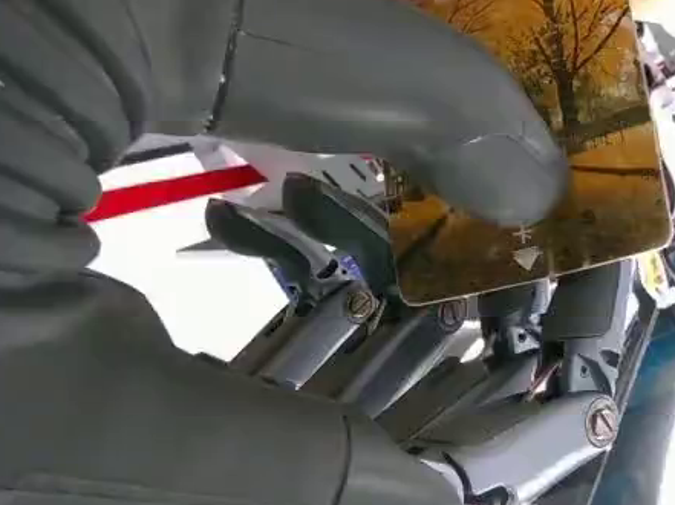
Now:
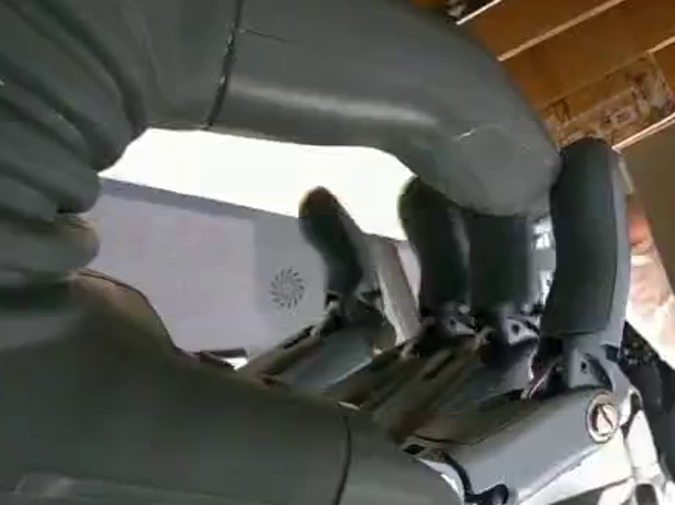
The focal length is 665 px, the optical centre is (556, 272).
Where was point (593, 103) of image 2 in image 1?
out of view
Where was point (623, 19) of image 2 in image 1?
out of view
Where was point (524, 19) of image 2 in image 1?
out of view
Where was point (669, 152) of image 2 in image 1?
out of view
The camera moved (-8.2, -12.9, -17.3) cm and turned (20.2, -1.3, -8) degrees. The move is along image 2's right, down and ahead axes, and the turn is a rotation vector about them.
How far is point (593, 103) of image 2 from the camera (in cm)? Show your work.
Match in image 1: out of view, so can't triangulate
Depth ≈ 25.4 cm
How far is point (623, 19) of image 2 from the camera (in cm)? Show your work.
Match in image 1: out of view, so can't triangulate
Depth ≈ 25.6 cm
